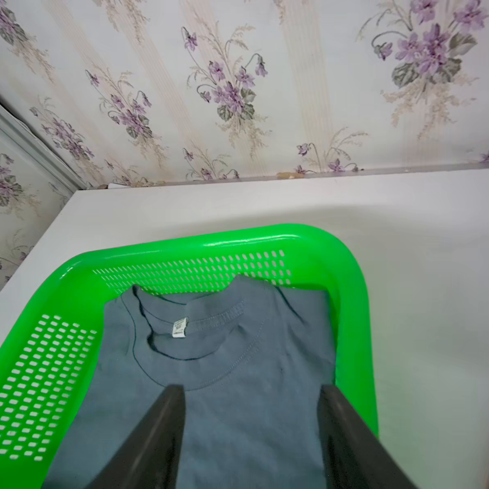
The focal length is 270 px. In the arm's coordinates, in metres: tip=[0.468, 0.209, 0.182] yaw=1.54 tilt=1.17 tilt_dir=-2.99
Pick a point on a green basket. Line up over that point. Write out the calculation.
Green basket: at (18, 413)
Spot straight below the gripper: (330, 445)
Gap right in the picture ~ -0.307 m
Gap up in the picture ~ 0.025 m
Picture right, in the arm's axes = (cos(yaw), sin(yaw)) = (cos(1.54), sin(1.54)) = (0.031, 1.000)
Picture up, in the arm's axes = (-sin(yaw), cos(yaw)) = (-1.000, 0.031)
Move = gap right * picture right + gap up * picture up = -0.307 * (0.031, 1.000) + 0.025 * (-1.000, 0.031) = (-0.035, -0.306) m
Target = tip + move = (0.468, 0.209) + (-0.035, -0.306) = (0.433, -0.097) m
Length of the move = sqrt((-0.035)**2 + (-0.306)**2) = 0.308 m
Already lined up (within 0.02 m)? 0.308 >= 0.02, so no
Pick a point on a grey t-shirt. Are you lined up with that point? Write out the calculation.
Grey t-shirt: at (252, 361)
Spot straight below the gripper: (330, 445)
Gap right in the picture ~ -0.056 m
Gap up in the picture ~ 0.059 m
Picture right, in the arm's axes = (cos(yaw), sin(yaw)) = (cos(1.54), sin(1.54)) = (0.031, 1.000)
Picture up, in the arm's axes = (-sin(yaw), cos(yaw)) = (-1.000, 0.031)
Move = gap right * picture right + gap up * picture up = -0.056 * (0.031, 1.000) + 0.059 * (-1.000, 0.031) = (-0.061, -0.054) m
Target = tip + move = (0.468, 0.209) + (-0.061, -0.054) = (0.407, 0.155) m
Length of the move = sqrt((-0.061)**2 + (-0.054)**2) = 0.081 m
Lined up (within 0.02 m)? 0.081 >= 0.02, so no
